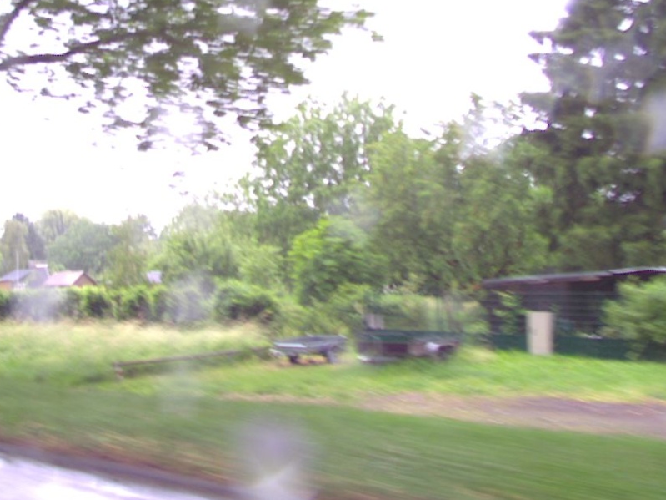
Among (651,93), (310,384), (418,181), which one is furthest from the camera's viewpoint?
(418,181)

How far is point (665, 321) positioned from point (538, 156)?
13172mm

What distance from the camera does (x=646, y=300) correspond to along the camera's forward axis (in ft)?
78.5

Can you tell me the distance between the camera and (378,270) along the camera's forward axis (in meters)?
36.7

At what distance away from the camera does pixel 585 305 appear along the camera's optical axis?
1116 inches

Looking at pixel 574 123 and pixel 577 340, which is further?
pixel 574 123

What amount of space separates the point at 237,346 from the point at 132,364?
4.46m

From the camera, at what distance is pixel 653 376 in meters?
20.0

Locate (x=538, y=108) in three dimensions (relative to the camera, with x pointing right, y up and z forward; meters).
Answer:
(7.85, 5.35, 34.84)

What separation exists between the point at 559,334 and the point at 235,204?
50.4 metres

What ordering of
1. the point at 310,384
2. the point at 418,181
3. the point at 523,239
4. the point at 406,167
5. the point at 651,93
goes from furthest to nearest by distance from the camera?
the point at 523,239 > the point at 406,167 > the point at 418,181 > the point at 651,93 > the point at 310,384

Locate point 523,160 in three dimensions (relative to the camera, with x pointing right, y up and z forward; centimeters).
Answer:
(762, 353, 3637)

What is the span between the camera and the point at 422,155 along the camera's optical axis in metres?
38.3

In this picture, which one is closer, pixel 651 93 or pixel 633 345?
pixel 633 345

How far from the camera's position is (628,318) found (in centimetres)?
2458

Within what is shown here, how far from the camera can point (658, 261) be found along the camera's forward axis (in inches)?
1293

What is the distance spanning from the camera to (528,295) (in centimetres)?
2806

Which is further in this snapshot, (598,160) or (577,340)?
(598,160)

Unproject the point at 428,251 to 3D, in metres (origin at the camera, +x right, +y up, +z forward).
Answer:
(4.22, -0.11, 39.22)

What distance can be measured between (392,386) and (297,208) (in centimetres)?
4189

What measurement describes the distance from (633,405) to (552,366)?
5593 mm

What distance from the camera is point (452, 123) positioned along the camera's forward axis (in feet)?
120

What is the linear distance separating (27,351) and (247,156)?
12.2 m
